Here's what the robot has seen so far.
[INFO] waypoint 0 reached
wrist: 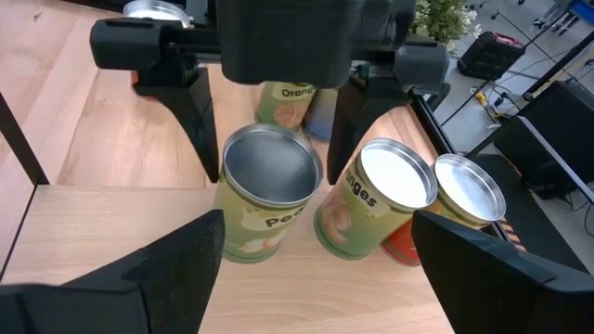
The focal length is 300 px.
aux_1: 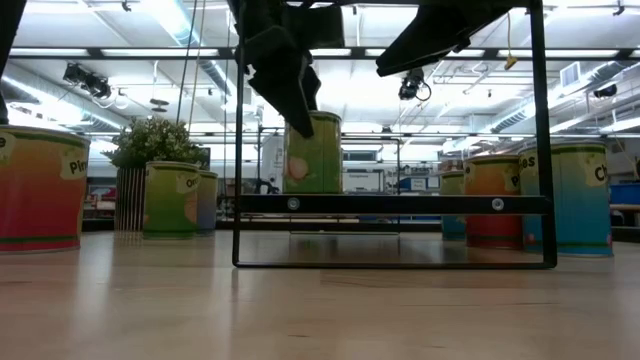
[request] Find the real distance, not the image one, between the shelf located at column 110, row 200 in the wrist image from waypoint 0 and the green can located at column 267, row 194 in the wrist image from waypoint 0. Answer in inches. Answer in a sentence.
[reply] They're about 6.1 in apart.
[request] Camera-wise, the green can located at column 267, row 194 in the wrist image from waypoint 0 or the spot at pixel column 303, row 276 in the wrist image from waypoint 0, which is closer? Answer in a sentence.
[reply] The green can located at column 267, row 194 in the wrist image from waypoint 0 is nearer.
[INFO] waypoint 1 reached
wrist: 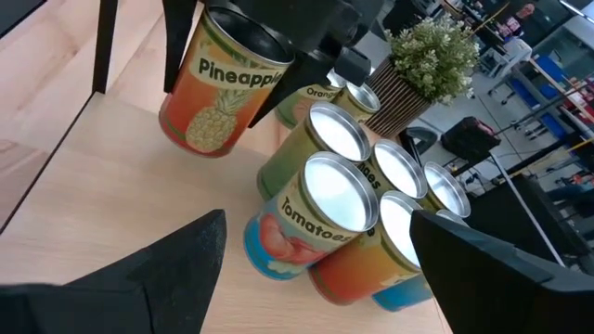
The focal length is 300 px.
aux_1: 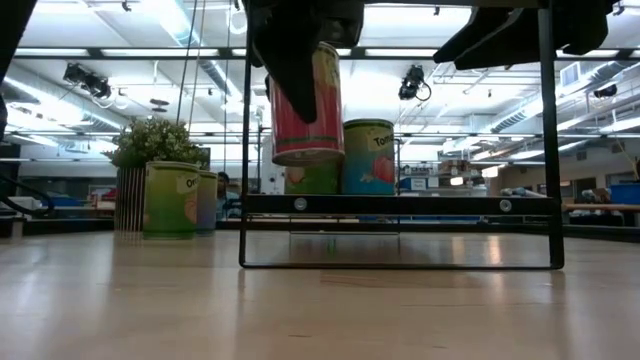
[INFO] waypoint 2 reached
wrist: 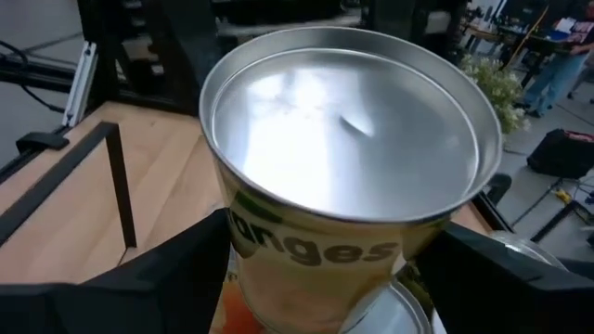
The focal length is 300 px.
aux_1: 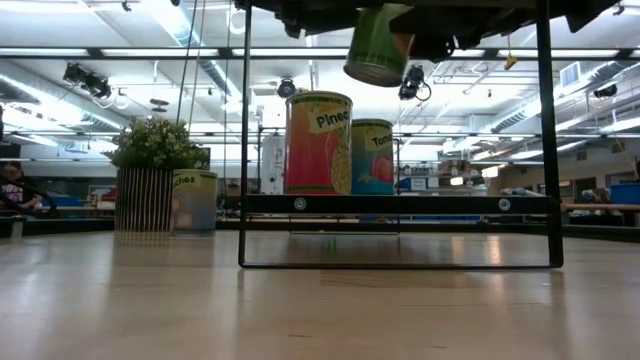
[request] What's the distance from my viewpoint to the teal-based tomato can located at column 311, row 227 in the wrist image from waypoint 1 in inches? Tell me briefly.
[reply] Maybe 8.3 in.
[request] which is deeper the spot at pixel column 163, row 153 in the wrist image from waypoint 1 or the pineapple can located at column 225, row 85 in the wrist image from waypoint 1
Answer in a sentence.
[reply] The spot at pixel column 163, row 153 in the wrist image from waypoint 1 is more distant.
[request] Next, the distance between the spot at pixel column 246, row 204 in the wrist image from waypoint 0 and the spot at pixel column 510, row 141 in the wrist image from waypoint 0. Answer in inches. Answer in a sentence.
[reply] I get 93.7 in.
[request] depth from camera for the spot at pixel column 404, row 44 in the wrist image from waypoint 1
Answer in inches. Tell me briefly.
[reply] Around 20.2 in.
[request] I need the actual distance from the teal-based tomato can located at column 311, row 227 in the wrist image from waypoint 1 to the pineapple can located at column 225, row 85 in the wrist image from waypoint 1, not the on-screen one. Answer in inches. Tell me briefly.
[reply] 4.5 in
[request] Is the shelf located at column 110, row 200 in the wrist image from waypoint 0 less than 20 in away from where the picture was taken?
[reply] Yes
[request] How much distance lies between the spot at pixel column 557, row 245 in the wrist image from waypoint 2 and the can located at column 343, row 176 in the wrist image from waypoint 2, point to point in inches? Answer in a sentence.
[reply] The distance is about 94.1 in.
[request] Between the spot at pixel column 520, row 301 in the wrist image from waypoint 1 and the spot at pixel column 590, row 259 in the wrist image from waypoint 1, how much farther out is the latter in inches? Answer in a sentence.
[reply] That's about 71.4 in.
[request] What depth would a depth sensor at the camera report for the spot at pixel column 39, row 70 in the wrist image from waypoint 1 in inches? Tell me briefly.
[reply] 11.9 in from the camera.
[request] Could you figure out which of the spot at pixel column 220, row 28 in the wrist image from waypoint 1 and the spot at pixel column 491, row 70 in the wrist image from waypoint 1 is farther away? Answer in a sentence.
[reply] It's the spot at pixel column 491, row 70 in the wrist image from waypoint 1.
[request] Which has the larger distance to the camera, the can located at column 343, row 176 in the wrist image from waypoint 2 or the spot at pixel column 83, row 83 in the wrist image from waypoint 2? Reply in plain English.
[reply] Farther: the spot at pixel column 83, row 83 in the wrist image from waypoint 2
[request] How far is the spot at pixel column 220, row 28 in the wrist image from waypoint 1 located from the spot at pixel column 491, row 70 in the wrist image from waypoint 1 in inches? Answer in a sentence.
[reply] It comes to 167.4 in.
